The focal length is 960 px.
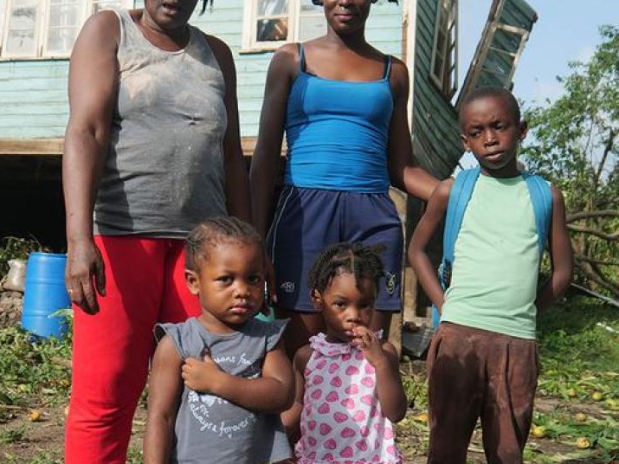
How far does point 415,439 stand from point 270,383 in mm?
3589

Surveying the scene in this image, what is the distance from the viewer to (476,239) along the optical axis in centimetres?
294

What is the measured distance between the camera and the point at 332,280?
258 centimetres

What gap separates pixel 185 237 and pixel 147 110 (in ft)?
1.24

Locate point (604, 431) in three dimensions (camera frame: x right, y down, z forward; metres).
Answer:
(1.76, 1.20, 5.93)

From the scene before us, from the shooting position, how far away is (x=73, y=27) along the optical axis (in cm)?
1027

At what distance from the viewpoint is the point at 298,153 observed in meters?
3.00

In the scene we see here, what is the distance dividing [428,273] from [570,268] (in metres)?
0.43

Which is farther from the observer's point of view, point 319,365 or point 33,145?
point 33,145

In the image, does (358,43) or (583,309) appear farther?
(583,309)

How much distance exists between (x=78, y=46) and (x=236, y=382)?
110 centimetres

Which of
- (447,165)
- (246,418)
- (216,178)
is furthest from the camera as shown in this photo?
(447,165)

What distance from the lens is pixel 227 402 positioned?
7.63 feet

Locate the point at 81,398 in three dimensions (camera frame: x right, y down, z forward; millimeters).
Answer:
(-626, 458, 2594)

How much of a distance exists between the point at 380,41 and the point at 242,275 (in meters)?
7.48

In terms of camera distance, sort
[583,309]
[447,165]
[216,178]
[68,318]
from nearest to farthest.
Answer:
1. [216,178]
2. [68,318]
3. [447,165]
4. [583,309]

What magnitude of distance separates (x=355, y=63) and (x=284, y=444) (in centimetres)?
126

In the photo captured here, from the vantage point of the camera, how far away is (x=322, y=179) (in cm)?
294

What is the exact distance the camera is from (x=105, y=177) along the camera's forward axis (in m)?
2.71

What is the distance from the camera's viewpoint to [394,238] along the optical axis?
9.64 ft

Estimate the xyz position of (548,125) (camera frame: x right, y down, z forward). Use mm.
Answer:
(4188, -1890, 17253)

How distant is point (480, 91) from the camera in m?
2.91

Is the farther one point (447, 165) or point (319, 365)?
point (447, 165)
